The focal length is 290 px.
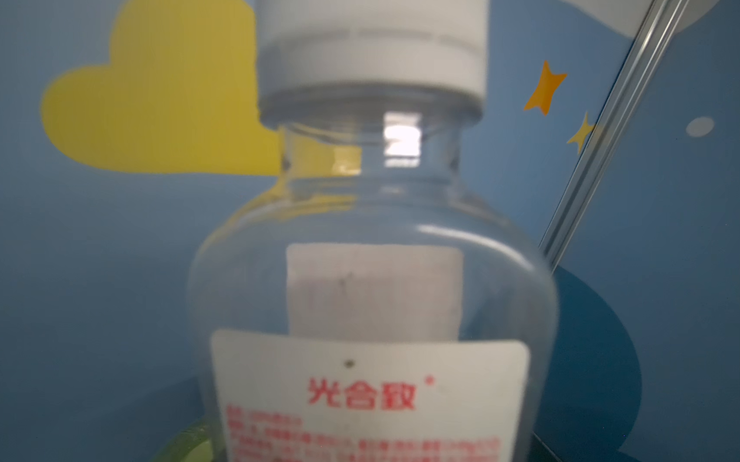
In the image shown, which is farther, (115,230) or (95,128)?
(115,230)

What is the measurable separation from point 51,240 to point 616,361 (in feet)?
2.573

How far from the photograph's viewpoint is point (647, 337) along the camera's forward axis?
19.22 inches

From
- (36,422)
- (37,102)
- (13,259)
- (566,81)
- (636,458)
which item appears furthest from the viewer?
(636,458)

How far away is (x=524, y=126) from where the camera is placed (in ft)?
1.395

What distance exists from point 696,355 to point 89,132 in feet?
2.500

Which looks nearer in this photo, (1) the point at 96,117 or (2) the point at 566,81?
(1) the point at 96,117

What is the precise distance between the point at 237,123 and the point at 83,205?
129 millimetres

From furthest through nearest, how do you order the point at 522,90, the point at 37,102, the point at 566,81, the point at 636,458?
the point at 636,458 > the point at 566,81 > the point at 522,90 > the point at 37,102

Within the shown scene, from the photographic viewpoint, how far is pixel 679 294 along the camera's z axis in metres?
0.455

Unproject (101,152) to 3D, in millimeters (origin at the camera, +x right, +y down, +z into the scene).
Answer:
(-197, -53, 209)

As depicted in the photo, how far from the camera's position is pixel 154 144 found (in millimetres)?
224

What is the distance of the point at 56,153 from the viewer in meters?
0.197

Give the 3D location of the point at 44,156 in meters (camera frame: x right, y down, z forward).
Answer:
(-0.224, -0.048, 0.195)

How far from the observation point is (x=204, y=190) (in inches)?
10.01

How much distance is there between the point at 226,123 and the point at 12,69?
11.9 centimetres

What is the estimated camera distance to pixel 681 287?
17.82 inches

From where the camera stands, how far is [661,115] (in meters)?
0.469

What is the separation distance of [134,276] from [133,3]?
19.6cm

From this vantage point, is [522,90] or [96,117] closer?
[96,117]

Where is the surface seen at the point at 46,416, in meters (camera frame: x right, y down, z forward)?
(-0.322, 0.171, 0.261)

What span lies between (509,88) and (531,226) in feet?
0.869

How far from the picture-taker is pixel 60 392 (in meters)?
0.260
